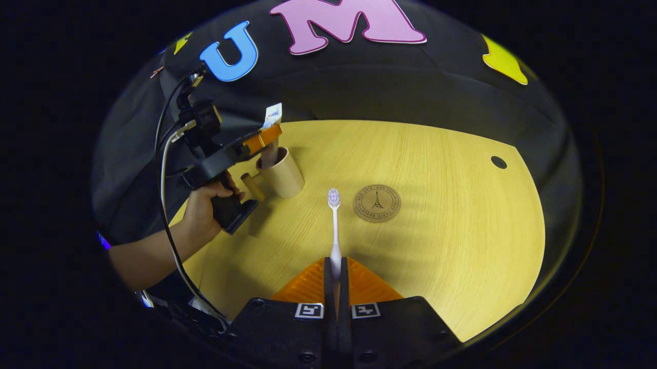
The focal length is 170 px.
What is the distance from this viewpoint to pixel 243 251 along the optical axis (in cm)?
30.3

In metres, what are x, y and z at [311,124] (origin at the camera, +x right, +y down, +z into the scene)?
(-0.068, -0.278, 0.584)

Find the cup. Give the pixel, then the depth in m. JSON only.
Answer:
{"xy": [281, 173], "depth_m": 0.326}

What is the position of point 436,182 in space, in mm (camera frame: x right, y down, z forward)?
(230, -17, 302)

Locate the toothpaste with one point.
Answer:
(273, 115)

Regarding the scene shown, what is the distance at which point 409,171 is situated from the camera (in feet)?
1.127

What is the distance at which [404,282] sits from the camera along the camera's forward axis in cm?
19.2

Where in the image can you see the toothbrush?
[334,230]

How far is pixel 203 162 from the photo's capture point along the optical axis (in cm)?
14.2

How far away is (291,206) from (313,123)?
0.406m

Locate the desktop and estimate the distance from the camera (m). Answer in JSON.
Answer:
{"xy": [436, 205], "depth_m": 0.266}

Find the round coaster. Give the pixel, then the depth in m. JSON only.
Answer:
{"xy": [377, 203], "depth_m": 0.308}

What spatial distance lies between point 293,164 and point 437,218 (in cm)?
31.1

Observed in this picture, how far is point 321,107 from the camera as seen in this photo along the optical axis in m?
0.527

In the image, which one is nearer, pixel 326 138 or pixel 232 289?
pixel 232 289

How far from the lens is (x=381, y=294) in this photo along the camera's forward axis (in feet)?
0.264

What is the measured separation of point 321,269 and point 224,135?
0.921 metres

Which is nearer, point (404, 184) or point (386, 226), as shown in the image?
point (386, 226)

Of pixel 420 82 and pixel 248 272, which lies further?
pixel 420 82

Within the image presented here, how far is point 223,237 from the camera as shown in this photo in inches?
13.56

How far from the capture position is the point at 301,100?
517mm
